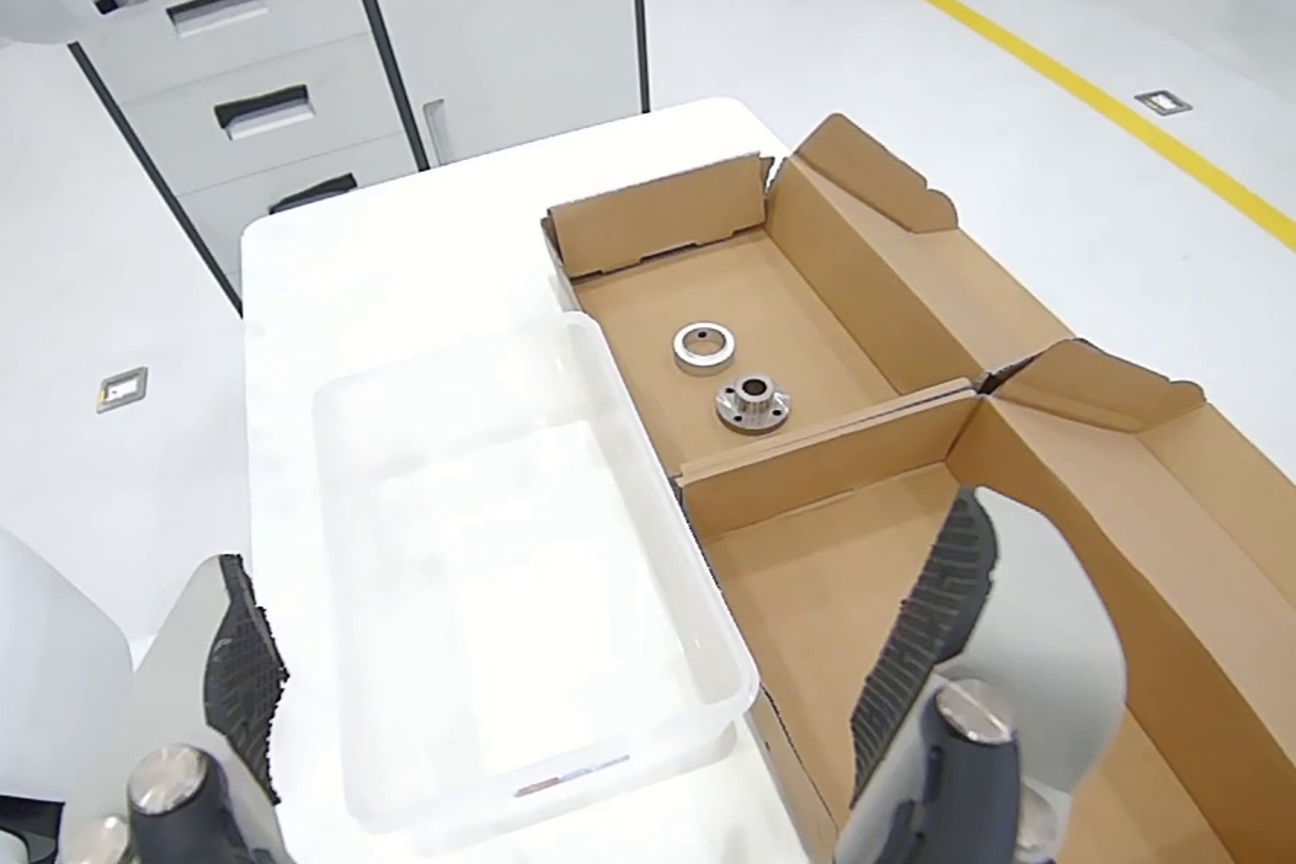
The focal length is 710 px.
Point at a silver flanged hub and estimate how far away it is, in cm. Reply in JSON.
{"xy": [754, 400], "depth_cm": 52.5}
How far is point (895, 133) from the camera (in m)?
1.974
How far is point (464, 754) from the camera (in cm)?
41.9
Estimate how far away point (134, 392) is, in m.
1.560
